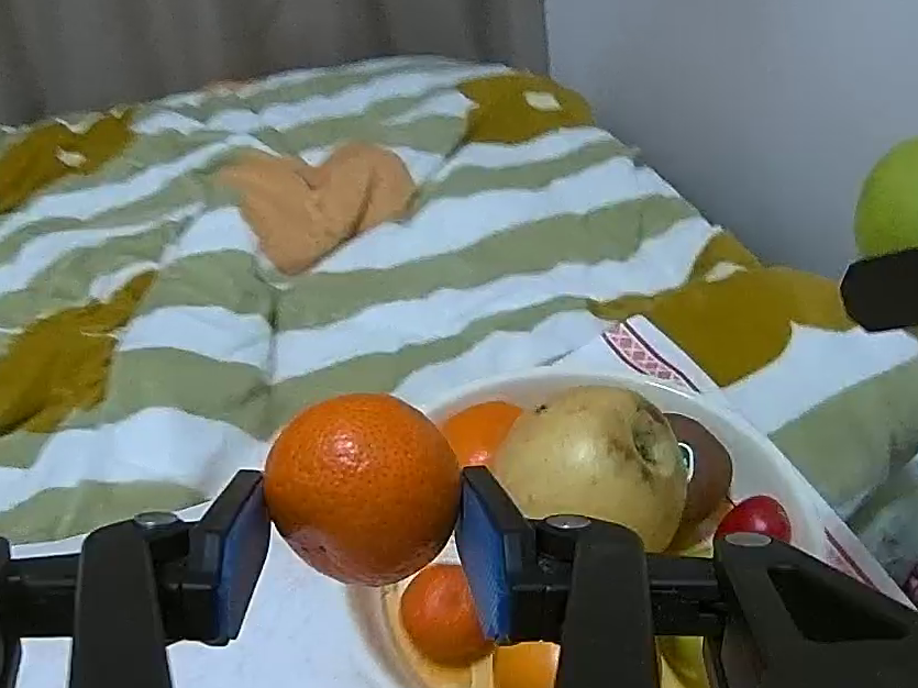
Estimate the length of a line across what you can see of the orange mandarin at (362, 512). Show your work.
Real size ≈ 3.4 cm
Edges: (362, 394), (362, 586)
Apparent size = 586 - 394 = 192 px
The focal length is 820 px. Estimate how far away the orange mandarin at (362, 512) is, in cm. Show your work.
Distance from the camera = focal length * real size / apparent size = 820 * 3.4 / 192 = 14.5 cm
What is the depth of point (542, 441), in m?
0.27
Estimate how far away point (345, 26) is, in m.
1.41
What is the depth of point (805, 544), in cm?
28.7
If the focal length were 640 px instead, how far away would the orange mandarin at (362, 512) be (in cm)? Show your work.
Distance from the camera = focal length * real size / apparent size = 640 * 3.4 / 192 = 11.3 cm
